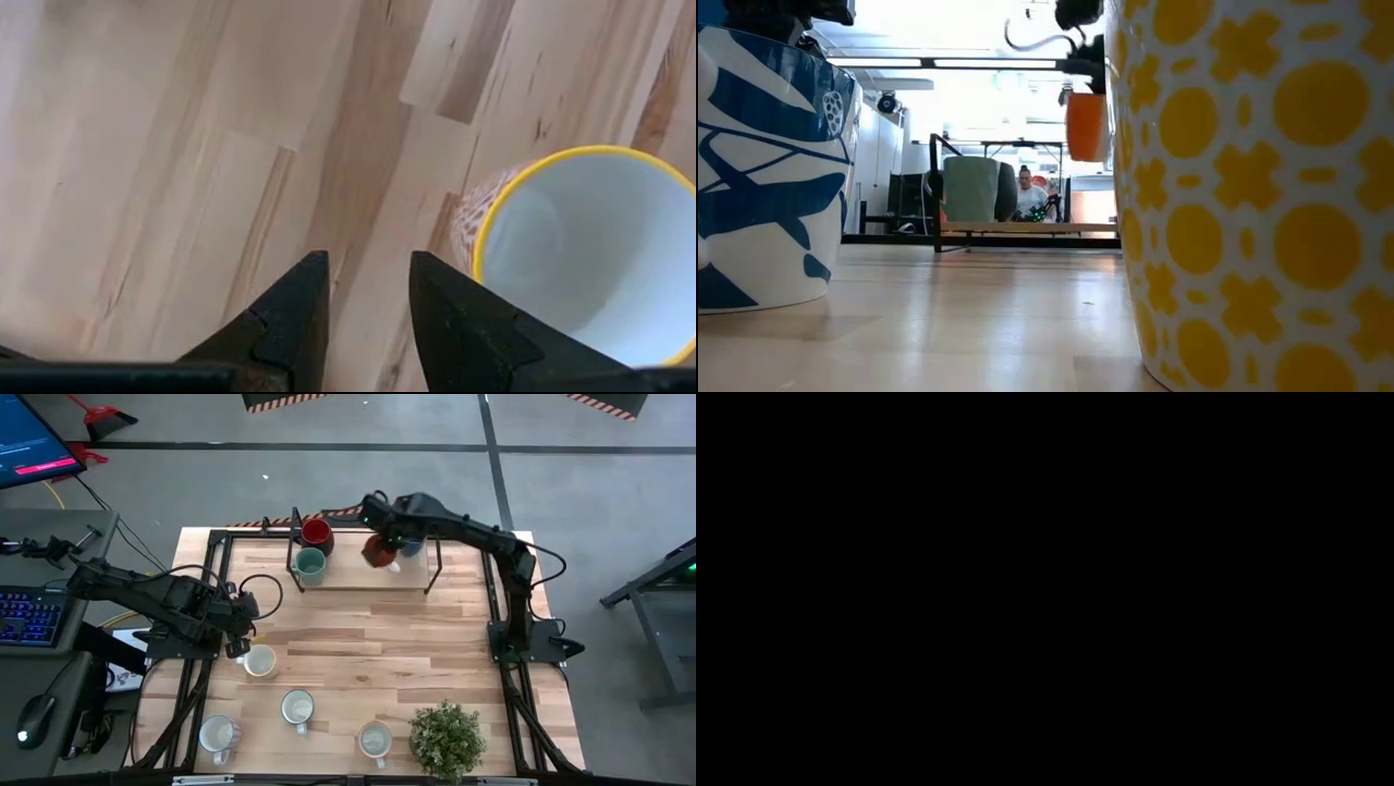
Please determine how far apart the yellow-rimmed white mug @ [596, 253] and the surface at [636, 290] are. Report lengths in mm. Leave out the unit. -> 67
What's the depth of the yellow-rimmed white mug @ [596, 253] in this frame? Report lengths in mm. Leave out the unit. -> 266
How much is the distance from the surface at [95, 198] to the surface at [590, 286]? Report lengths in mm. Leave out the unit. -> 292
